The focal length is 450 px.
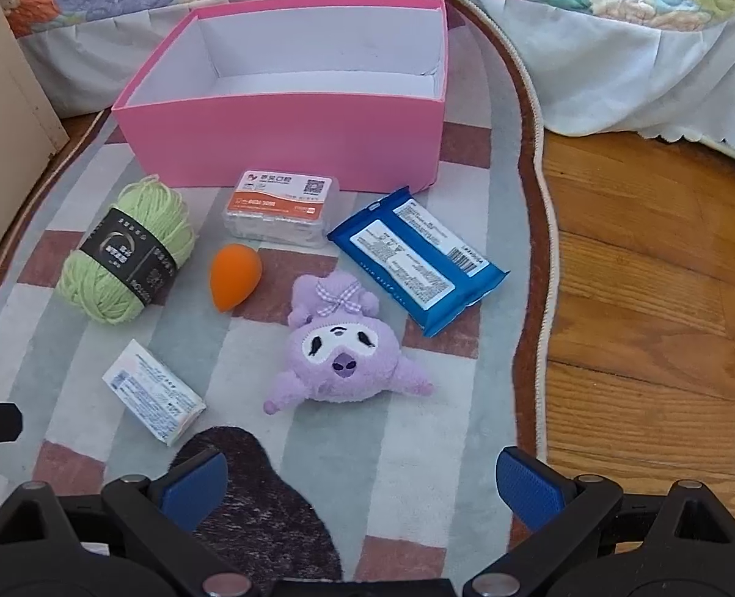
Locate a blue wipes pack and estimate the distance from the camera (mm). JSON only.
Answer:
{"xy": [416, 258], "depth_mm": 343}

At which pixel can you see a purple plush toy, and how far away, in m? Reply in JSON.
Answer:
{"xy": [343, 350], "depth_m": 0.285}

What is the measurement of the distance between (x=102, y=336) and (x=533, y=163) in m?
0.441

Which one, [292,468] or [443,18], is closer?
[292,468]

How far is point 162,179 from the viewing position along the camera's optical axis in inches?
16.11

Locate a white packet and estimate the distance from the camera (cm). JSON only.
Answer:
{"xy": [153, 392], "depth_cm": 28.5}

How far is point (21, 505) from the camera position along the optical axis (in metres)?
0.063

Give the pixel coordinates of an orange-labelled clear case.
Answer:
(281,209)

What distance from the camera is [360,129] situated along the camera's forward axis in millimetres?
339

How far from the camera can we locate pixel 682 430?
11.60 inches

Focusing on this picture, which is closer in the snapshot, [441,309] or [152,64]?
[441,309]

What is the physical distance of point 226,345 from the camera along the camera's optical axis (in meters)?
0.331

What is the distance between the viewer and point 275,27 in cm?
45.1

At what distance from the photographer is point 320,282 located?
0.316 m

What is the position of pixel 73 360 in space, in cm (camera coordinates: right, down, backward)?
(-24.9, 4.6, -32.5)

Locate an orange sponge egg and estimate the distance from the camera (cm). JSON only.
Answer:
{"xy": [234, 273], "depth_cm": 32.9}

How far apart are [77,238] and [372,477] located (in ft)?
1.225

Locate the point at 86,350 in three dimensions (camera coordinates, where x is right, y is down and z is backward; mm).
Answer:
(-237, 38, -330)

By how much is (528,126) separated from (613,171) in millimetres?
109

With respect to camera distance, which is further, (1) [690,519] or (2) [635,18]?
(2) [635,18]

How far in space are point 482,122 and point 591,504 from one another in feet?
1.520

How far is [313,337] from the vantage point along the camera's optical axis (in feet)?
0.953

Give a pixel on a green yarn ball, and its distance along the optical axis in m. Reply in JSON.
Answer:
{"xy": [129, 252], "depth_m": 0.300}
